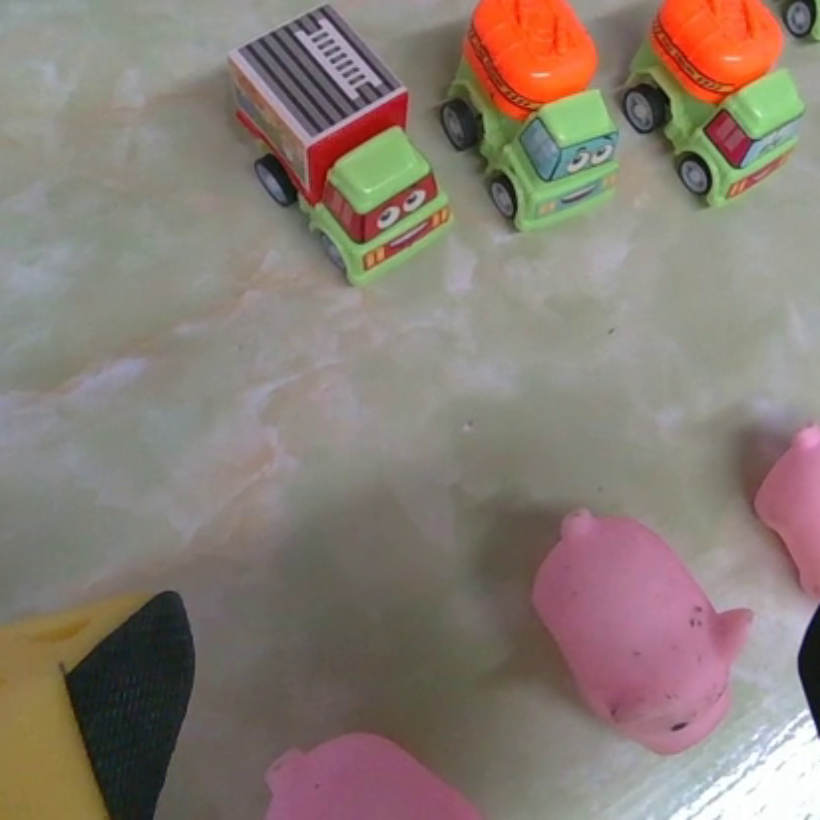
Jaw opening for the pink pig near x=635, y=631, in inches?

approx. 1.6 inches

What is the depth value of the table near x=54, y=383, in inches?

approx. 6.6 inches

Depth comparison between the toy cars near x=542, y=94 and the pink pig near x=635, y=631: which is farther?

the toy cars

